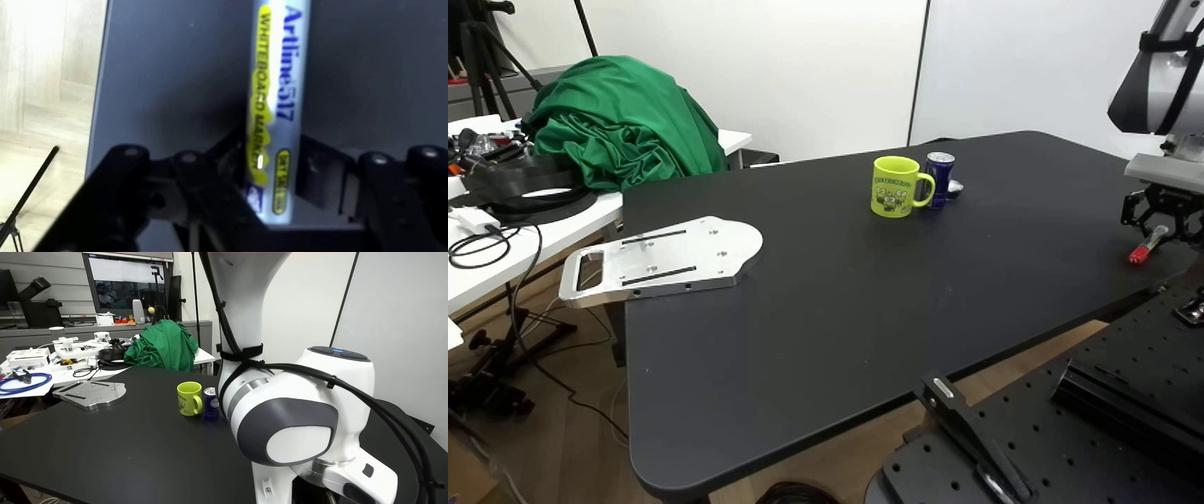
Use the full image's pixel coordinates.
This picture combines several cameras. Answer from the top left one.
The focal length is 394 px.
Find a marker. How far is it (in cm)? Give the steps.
Pixel: (281, 59)
Endpoints: (250, 61), (305, 63)
Span in pixels = sqrt((305 - 250)^2 + (63 - 61)^2) = 55 px
True span ≈ 1.8 cm
Distance = focal length * true span / span in pixels = 394 * 1.8 / 55 = 12.9 cm
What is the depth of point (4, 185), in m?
1.121
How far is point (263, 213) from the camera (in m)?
0.144
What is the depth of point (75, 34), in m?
0.921
